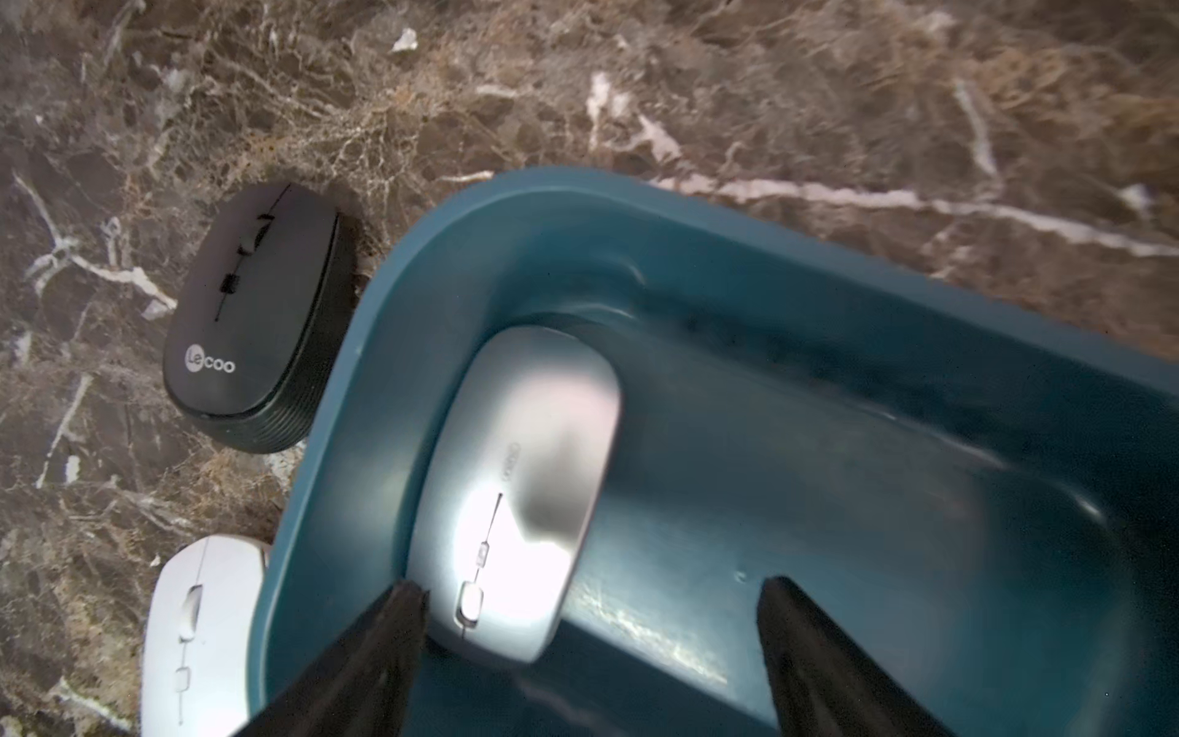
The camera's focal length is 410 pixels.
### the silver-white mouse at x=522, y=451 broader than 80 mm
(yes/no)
no

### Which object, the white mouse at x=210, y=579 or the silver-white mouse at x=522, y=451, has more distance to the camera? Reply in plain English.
The white mouse sits farther back.

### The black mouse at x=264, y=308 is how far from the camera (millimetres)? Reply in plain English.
Maybe 148 mm.

